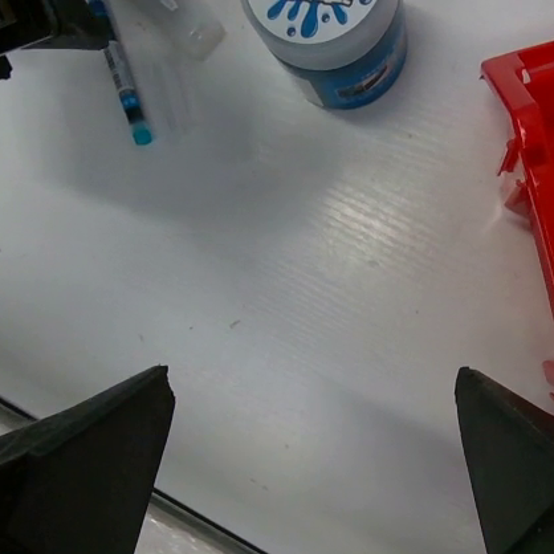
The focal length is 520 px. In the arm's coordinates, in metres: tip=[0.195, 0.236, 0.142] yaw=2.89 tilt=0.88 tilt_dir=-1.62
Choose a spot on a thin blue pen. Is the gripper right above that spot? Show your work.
Thin blue pen: at (115, 56)
Where the gripper would land: (379, 348)
Gap right in the image ≈ -0.147 m
Gap up in the image ≈ 0.162 m
Image right, in the arm's axes = (cos(yaw), sin(yaw)) = (cos(2.89), sin(2.89)) = (-0.969, 0.249)
Image up, in the arm's axes = (-sin(yaw), cos(yaw)) = (-0.249, -0.969)
Move = gap right × image right + gap up × image up = -0.147 × (-0.969, 0.249) + 0.162 × (-0.249, -0.969) = (0.102, -0.194) m
Goal = tip + move = (0.195, 0.236) + (0.102, -0.194) = (0.297, 0.042) m
Distance to move = √(0.102² + (-0.194)²) = 0.219 m
Lined up (within 0.02 m)? 0.219 ≥ 0.02, so no
